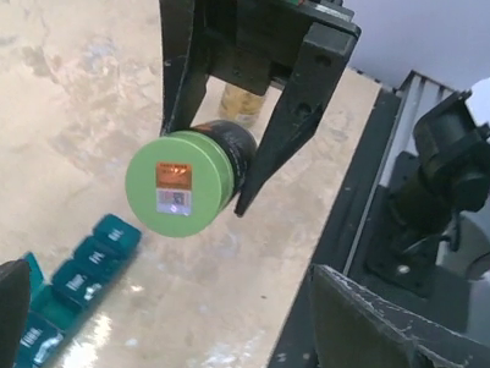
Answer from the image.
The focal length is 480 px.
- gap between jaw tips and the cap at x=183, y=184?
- 8.2 cm
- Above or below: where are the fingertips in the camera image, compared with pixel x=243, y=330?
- above
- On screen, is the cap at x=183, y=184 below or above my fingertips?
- above
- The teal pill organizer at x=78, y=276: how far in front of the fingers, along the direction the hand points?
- 13.3 cm
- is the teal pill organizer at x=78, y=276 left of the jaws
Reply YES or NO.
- YES
